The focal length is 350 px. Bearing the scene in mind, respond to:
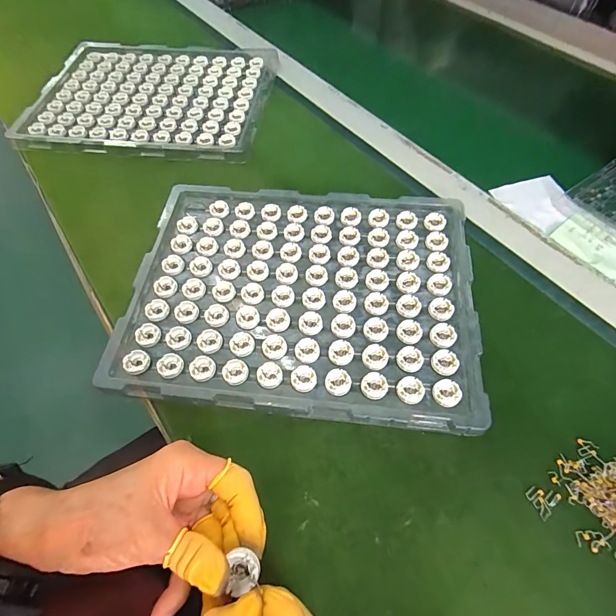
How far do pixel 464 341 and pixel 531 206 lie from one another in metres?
0.232

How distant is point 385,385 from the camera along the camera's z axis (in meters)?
0.311

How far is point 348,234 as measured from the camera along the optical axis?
15.56 inches

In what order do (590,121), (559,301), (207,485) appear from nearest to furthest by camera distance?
(207,485), (559,301), (590,121)

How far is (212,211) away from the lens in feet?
1.380

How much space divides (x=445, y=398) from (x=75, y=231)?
0.461 meters

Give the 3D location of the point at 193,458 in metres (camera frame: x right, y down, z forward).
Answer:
(-0.071, 0.093, 0.218)

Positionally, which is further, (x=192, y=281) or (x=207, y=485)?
(x=192, y=281)

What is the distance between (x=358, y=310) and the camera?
352 millimetres

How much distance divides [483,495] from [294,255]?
10.94 inches

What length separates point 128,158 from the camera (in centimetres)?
48.2

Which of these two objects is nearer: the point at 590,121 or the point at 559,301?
the point at 559,301

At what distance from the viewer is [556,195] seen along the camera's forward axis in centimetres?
44.5

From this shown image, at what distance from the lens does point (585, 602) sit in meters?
0.241

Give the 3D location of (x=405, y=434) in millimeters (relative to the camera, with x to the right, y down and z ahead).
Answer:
(83, 108, 301)

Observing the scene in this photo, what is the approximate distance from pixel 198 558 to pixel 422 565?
165 millimetres

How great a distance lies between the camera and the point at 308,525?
27.3 cm

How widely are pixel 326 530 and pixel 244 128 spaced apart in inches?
18.97

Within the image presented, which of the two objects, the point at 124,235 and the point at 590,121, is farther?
the point at 590,121

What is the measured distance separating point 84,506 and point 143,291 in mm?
216

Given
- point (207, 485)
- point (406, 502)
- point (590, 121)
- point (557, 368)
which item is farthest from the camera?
point (590, 121)

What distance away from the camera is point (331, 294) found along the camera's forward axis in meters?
0.360

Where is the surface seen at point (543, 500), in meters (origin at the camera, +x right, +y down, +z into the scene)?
(0.182, 0.149, 0.272)
